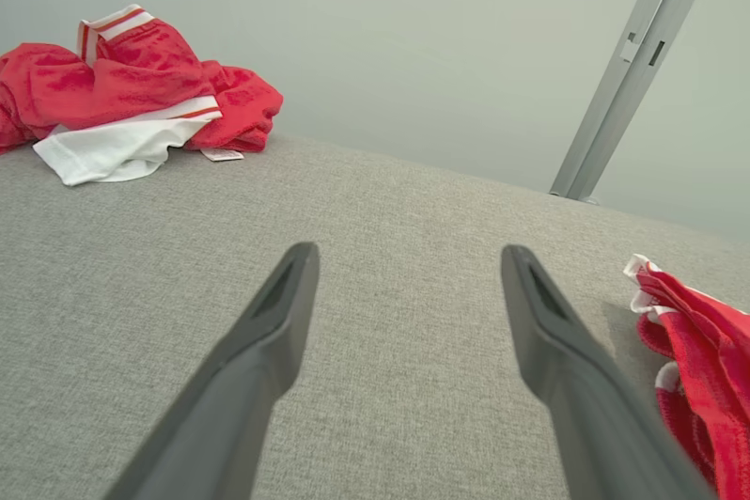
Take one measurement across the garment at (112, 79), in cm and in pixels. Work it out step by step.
Physical span ≈ 12.1 cm
Edge pixels: (100, 19), (134, 177)
Span in the image = √((134 - 100)² + (177 - 19)²) = 162 px
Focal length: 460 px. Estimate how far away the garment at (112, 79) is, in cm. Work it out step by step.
Depth = focal length · physical span / span in the image = 460 · 12.1 / 162 = 34.4 cm
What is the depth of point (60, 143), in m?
0.31
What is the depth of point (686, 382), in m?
0.22
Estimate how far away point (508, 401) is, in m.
0.23
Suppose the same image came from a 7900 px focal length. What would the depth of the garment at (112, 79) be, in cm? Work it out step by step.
Depth = focal length · physical span / span in the image = 7900 · 12.1 / 162 = 590.1 cm
